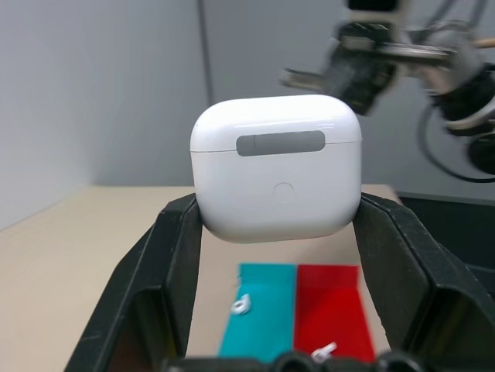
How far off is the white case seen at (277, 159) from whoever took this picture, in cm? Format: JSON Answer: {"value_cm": 8.6}
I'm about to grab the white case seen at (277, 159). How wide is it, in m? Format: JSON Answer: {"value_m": 0.049}
